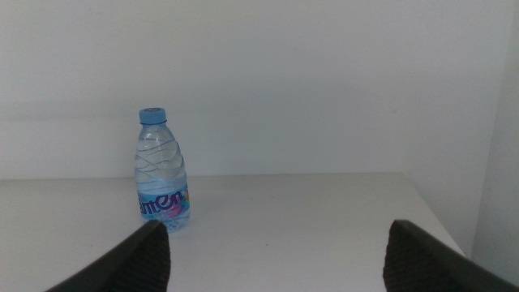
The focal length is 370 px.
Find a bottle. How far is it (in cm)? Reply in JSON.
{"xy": [160, 178], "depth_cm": 46.7}
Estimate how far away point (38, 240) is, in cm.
47.9
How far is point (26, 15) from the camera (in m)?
0.589
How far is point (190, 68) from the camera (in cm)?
60.6
